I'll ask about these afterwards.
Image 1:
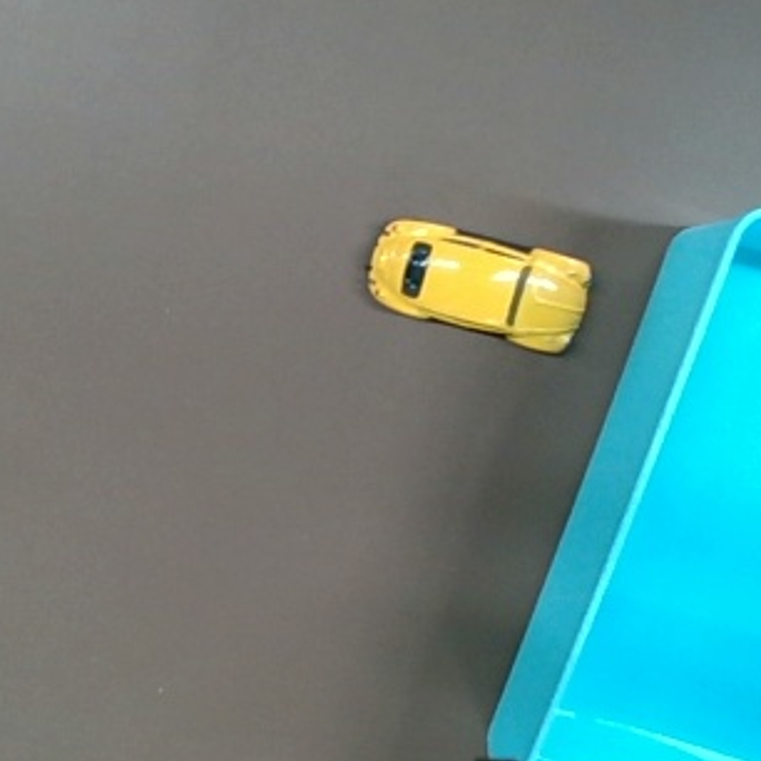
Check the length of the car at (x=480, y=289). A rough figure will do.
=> 109 mm
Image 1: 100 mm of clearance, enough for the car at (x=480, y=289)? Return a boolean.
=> true
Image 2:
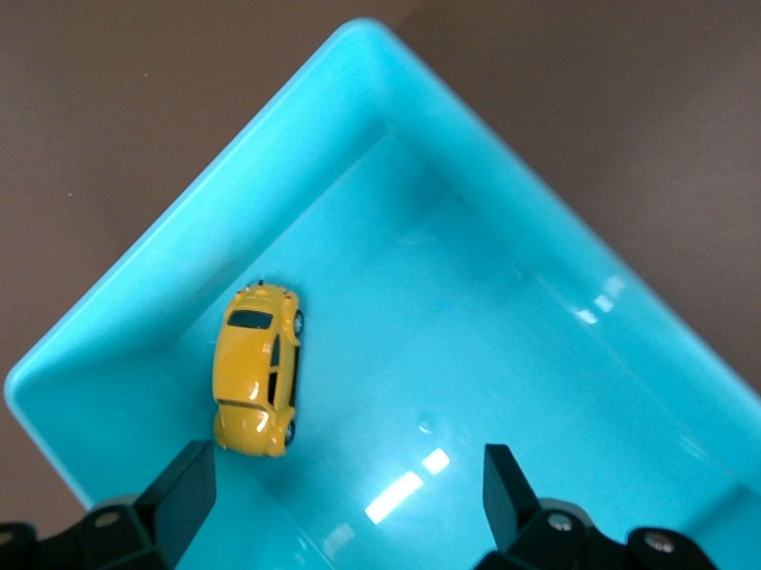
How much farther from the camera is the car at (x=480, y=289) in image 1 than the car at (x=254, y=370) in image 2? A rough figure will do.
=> 192 mm
